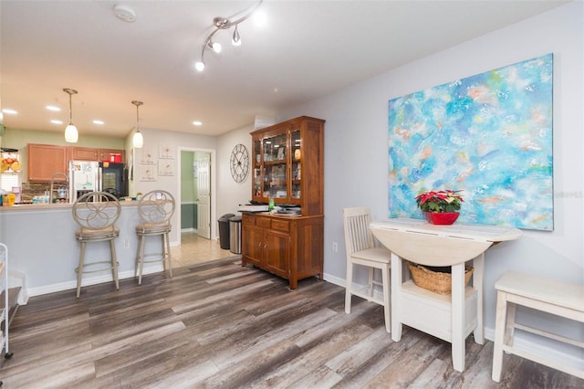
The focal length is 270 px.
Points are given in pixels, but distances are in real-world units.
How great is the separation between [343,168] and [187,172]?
4.96 meters

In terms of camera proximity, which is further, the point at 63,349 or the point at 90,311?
the point at 90,311

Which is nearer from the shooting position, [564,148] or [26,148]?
[564,148]

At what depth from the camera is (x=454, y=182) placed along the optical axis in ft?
7.23

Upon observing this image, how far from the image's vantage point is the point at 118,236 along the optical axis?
3.16 m

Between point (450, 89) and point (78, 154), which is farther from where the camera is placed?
point (78, 154)

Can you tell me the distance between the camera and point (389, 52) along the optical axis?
91.4 inches

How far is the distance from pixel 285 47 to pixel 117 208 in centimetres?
268

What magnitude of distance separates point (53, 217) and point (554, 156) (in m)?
4.63

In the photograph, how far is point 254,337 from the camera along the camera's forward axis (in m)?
2.08

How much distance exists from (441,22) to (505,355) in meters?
2.37

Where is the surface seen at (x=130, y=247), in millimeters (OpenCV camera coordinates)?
(-2136, 692, 3535)

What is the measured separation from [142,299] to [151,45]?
2.43 metres

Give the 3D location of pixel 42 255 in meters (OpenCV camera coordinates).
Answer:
(-2.76, 0.67, 2.97)

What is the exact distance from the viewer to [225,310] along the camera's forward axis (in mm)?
2525

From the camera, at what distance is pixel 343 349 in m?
1.94

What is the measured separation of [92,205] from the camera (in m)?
3.13

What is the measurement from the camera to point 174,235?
533cm

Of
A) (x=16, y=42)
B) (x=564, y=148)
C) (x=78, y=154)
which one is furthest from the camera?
(x=78, y=154)

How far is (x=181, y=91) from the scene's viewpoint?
126 inches

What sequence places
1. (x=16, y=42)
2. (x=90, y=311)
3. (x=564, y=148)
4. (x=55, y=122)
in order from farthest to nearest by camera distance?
1. (x=55, y=122)
2. (x=90, y=311)
3. (x=16, y=42)
4. (x=564, y=148)

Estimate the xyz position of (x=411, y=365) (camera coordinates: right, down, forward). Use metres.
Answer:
(0.78, 1.12, 1.76)

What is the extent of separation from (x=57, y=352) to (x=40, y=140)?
522 centimetres
